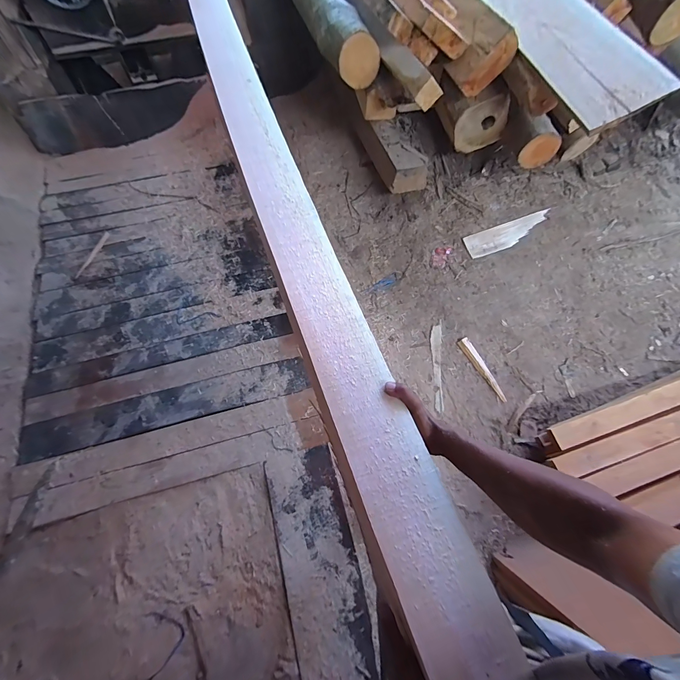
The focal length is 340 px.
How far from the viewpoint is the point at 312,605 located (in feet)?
3.850

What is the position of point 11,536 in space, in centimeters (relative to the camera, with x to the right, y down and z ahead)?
(-121.3, 72.6, 125.7)

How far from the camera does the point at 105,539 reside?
126.3 cm

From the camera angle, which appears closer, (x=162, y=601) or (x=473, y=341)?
(x=162, y=601)

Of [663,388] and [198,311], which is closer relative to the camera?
[663,388]

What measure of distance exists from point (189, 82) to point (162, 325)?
64.52 inches

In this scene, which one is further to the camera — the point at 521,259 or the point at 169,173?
the point at 169,173

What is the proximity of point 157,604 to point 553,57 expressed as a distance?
2.415 metres

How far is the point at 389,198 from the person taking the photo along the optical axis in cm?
201.4

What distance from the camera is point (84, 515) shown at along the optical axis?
130.7 cm

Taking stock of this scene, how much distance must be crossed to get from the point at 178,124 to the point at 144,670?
2.760m

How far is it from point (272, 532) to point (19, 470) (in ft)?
3.463

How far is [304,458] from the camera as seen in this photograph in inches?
54.51

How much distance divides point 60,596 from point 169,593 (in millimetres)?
367

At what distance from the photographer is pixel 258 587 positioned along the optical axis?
4.013 feet

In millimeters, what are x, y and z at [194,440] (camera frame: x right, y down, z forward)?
(-605, 417, 1412)

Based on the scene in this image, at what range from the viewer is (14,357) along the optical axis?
156.9 centimetres

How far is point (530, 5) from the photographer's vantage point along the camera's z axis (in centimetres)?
133.1

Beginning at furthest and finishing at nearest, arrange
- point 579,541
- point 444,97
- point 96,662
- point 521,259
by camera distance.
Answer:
point 521,259, point 444,97, point 96,662, point 579,541

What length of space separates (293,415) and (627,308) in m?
1.599

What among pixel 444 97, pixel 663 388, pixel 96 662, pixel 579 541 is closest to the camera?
pixel 579 541

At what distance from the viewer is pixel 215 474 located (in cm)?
136.2

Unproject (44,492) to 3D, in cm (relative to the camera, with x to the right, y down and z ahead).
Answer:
(-114.3, 59.0, 131.5)
